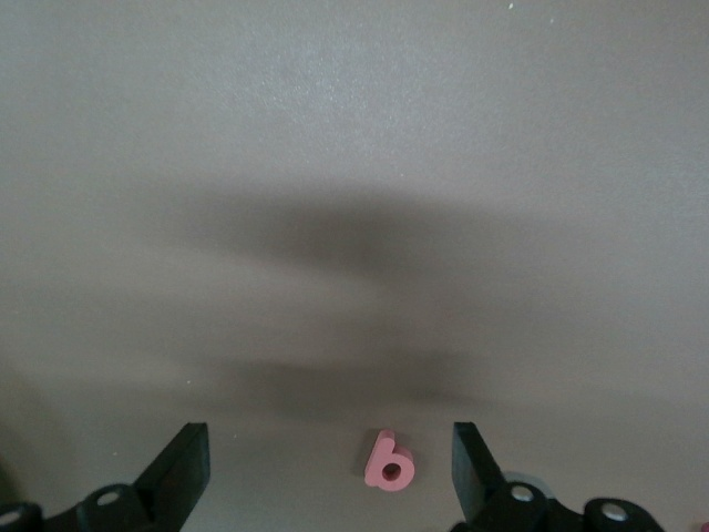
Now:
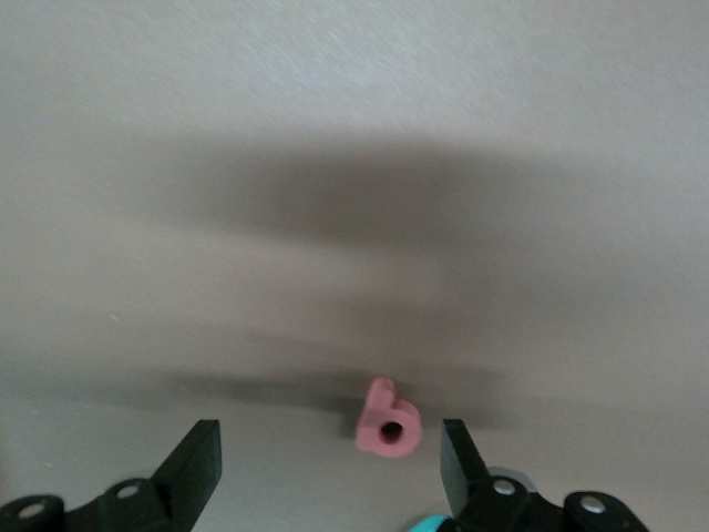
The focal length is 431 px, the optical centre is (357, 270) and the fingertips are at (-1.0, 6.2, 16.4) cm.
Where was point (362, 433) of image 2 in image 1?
[368, 473]
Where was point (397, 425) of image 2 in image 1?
[397, 465]
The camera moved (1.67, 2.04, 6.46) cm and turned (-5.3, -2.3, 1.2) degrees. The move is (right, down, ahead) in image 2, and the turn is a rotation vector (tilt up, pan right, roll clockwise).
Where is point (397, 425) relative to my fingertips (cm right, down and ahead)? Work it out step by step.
Match in image 1: (397, 465)
Lens distortion: small
Without the rotation = (397, 465) rotated by (5.3, 2.3, -1.2) degrees = (416, 419)
Shift in x = 416 - 397 = 19 px
Pixels from centre = 416 - 357 = 59 px
Depth = (focal length × move right - pixels from centre × move ahead) / shift = (431 × 1.67 - 59 × 6.46) / 19 = (719.77 - 381.14) / 19 = 338.63 / 19 = 17.8 cm
Right of the camera = (x - centre x) × depth / focal length = (397 - 357) × 17.8 / 431 = 1.7 cm
Down from the camera = (y - centre y) × depth / focal length = (425 - 270) × 17.8 / 431 = 6.4 cm
From the fingertips = (right, down, depth) - fingertips = (1.7, 6.4, 17.8) - (-1.0, 6.2, 16.4) = (2.7, 0.2, 1.4) cm
Between the fingers? maybe
